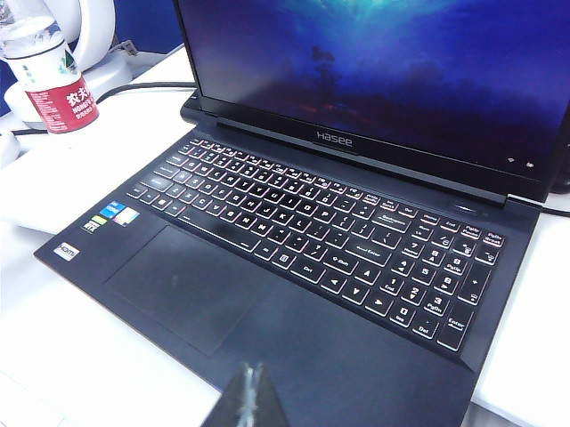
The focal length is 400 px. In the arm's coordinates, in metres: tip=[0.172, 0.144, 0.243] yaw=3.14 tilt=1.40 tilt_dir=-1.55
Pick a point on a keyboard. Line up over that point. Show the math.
Keyboard: pixel (312, 231)
Spot straight below the gripper: below the image
Gap right in the image ≈ 0.004 m
Gap up in the image ≈ 0.193 m
Image right, in the arm's axes = (cos(yaw), sin(yaw)) = (cos(3.14), sin(3.14)) = (-1.000, 0.002)
Image up, in the arm's axes = (-sin(yaw), cos(yaw)) = (-0.002, -1.000)
Move = gap right × image right + gap up × image up = 0.004 × (-1.000, 0.002) + 0.193 × (-0.002, -1.000) = (-0.004, -0.193) m
Target = tip + move = (0.172, 0.144) + (-0.004, -0.193) = (0.168, -0.049) m
Distance to move = √((-0.004)² + (-0.193)²) = 0.193 m
Already lined up (within 0.02 m)? 0.193 ≥ 0.02, so no
